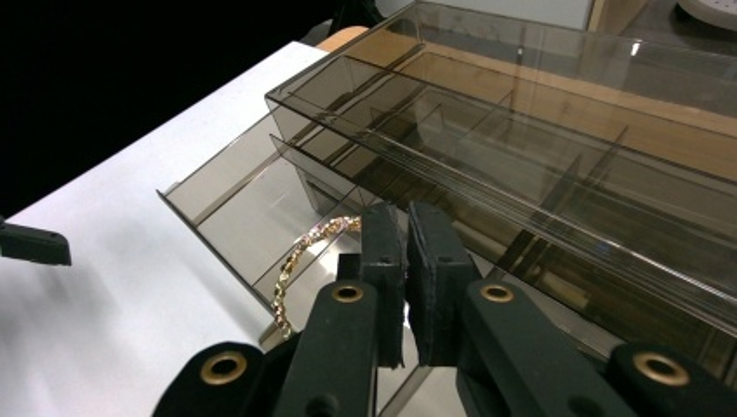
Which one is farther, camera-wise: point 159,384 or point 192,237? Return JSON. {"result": "point 192,237"}
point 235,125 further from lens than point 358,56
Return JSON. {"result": true}
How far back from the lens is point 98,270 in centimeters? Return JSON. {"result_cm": 29.5}
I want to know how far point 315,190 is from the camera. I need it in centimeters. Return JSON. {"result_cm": 25.5}
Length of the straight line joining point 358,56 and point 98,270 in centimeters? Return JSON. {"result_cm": 25.8}
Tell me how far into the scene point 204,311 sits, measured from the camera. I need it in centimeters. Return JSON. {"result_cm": 25.3}
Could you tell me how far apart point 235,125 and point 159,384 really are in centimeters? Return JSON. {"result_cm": 25.5}
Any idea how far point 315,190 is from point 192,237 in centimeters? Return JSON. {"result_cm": 11.9}
